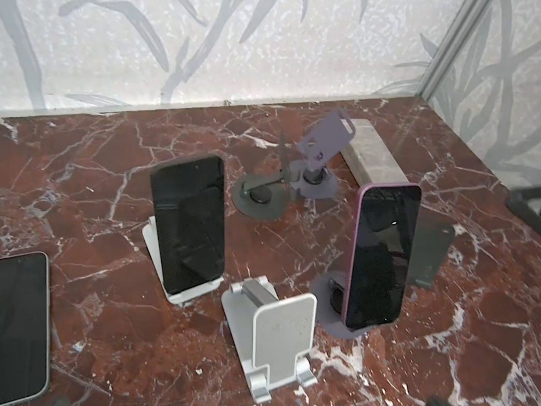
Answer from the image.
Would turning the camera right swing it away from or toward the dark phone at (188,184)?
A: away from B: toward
A
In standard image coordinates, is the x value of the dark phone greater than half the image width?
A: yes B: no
B
